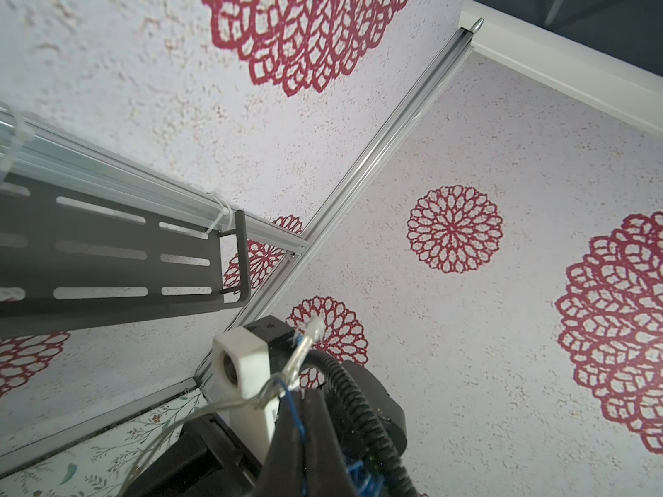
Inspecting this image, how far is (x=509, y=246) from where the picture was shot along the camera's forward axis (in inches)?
21.42

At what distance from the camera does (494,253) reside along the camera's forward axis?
551 mm

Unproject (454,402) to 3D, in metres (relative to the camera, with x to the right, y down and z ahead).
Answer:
(0.229, 0.273, 0.548)

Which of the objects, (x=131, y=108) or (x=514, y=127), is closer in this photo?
(x=131, y=108)

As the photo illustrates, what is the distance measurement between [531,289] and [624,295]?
0.123 m

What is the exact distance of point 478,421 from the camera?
0.536m

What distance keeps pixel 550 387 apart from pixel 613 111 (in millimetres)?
454

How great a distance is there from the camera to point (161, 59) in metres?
0.218

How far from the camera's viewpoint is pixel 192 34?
8.82 inches

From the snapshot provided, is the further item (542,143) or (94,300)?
(542,143)

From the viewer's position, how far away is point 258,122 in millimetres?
338

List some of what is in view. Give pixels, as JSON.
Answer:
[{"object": "string lights", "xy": [304, 351]}]

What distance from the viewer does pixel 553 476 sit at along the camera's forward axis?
499mm

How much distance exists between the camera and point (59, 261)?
0.614 ft

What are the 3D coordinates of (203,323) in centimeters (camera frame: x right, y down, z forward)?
(-27.1, 14.8, 56.6)

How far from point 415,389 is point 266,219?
1.403 ft

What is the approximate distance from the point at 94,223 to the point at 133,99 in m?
0.103

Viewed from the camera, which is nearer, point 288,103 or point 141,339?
point 288,103
